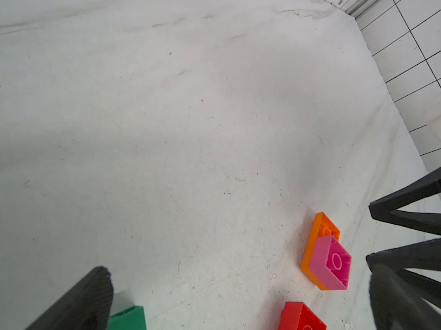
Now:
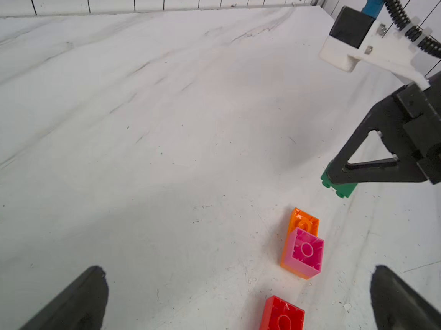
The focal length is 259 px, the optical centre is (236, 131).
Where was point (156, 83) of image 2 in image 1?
[206, 18]
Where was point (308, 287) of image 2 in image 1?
[319, 298]
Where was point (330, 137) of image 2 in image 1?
[350, 151]
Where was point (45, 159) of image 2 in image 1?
[66, 48]
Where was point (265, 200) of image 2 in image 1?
[293, 193]
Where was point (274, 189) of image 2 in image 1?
[301, 185]
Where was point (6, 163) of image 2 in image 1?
[11, 28]
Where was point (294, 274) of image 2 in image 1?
[311, 281]
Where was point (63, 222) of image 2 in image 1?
[78, 140]
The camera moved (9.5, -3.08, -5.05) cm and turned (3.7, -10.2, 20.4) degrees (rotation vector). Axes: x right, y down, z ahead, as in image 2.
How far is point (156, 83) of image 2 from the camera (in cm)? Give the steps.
Match in image 1: (206, 18)
Lens distortion: small, but non-square pixels can throw off triangulation
Depth by eye: about 36.9 cm
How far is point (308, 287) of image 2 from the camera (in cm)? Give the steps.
Match in image 1: (319, 298)
Lens distortion: small, but non-square pixels can throw off triangulation
Depth by eye: about 26.6 cm
